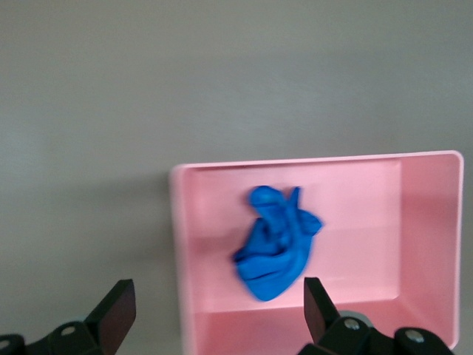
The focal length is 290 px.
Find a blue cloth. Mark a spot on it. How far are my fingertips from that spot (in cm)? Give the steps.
Where the fingertips would meet: pixel (219, 282), depth ≈ 16.4 cm
Blue cloth: pixel (273, 257), depth ≈ 38.3 cm
Ahead = object depth - fingertip depth = 38.3 - 16.4 = 21.9 cm
Right of the fingertips ≈ 5.8 cm
Down from the fingertips ≈ 4.5 cm
Straight-line distance = √(ahead² + right² + down²) = √(21.9² + 5.8² + 4.5²) = 23.1 cm
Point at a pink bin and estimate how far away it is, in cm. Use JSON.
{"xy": [385, 257], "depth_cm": 42.6}
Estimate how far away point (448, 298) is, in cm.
34.6
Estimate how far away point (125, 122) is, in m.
0.391
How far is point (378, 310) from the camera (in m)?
0.413
